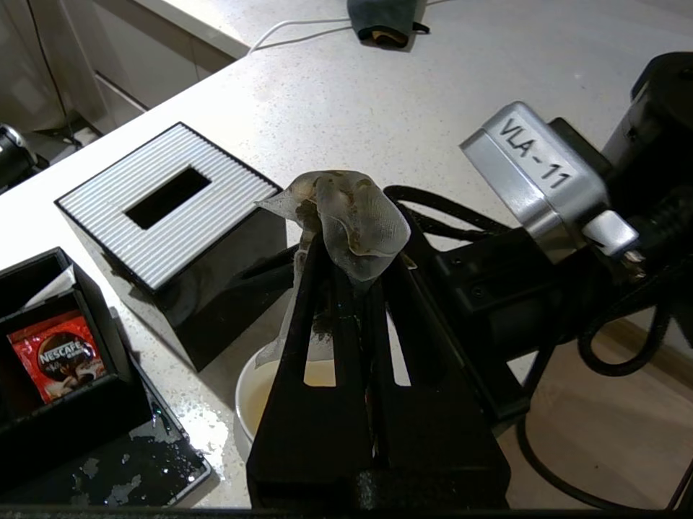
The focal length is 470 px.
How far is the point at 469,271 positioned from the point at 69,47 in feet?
4.737

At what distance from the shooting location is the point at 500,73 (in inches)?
29.73

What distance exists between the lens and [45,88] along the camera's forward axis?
1509 mm

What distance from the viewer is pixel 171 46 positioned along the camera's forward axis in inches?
36.10

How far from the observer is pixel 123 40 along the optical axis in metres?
1.036

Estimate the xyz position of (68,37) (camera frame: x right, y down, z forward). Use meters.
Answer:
(-0.747, -0.601, 1.210)

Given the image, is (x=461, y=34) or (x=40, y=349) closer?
(x=40, y=349)

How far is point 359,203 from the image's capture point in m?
0.112

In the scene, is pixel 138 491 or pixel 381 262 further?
pixel 138 491

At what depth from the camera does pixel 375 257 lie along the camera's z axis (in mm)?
111

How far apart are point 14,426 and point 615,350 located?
129.8cm

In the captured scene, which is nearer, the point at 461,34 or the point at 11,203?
the point at 11,203

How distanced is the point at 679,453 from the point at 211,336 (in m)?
1.203

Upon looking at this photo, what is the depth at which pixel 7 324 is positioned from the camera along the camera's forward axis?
35.9 cm

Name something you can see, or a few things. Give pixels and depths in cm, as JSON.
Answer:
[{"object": "red packet", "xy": [58, 357], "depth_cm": 37.6}, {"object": "tea bag", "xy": [351, 219], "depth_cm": 11.1}]

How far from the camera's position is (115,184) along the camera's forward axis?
0.374 m

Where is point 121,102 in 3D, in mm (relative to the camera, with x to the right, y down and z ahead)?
(-644, -451, 1302)

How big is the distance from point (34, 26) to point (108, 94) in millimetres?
274
